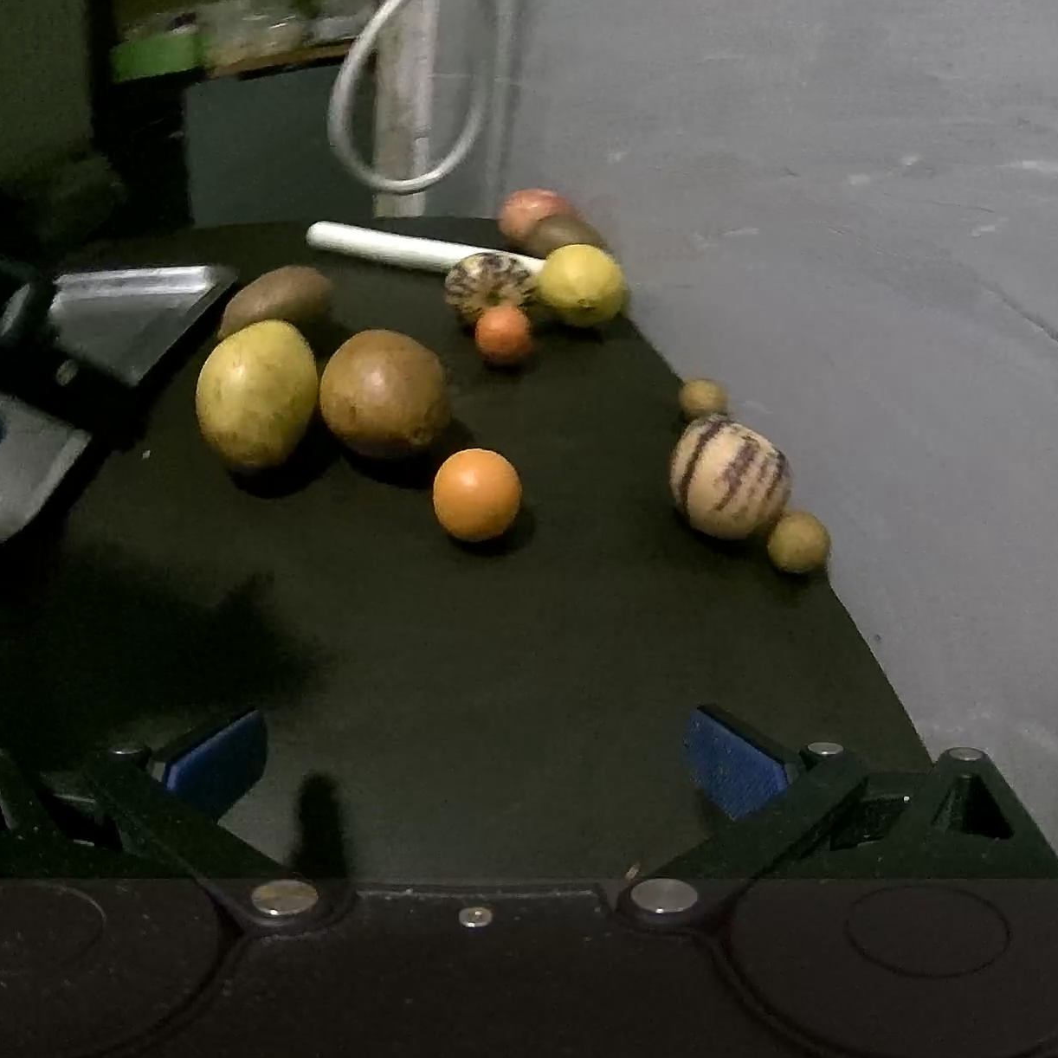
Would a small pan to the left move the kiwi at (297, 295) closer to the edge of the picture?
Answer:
no
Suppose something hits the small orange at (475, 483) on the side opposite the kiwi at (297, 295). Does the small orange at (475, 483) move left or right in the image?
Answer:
left
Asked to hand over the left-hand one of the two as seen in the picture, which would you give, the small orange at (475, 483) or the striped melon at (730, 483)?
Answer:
the small orange
